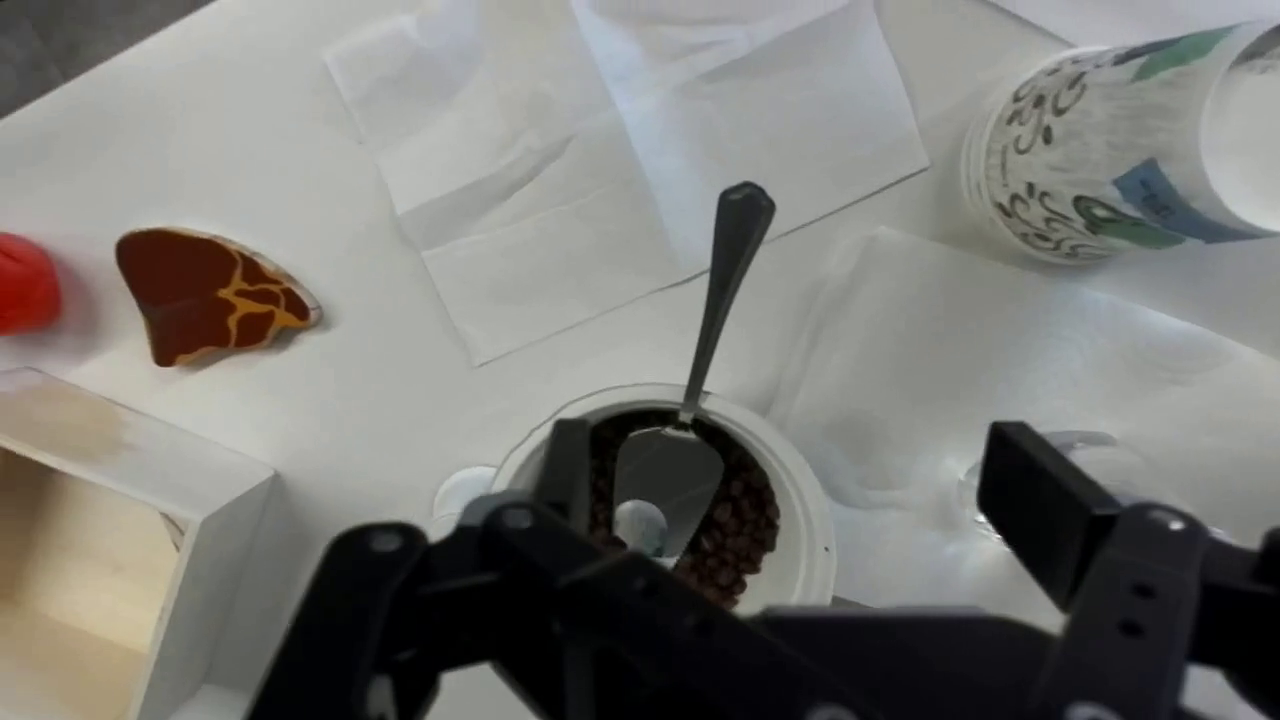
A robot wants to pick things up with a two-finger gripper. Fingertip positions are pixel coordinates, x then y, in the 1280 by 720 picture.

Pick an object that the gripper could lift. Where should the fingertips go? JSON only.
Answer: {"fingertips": [[200, 203], [252, 371]]}

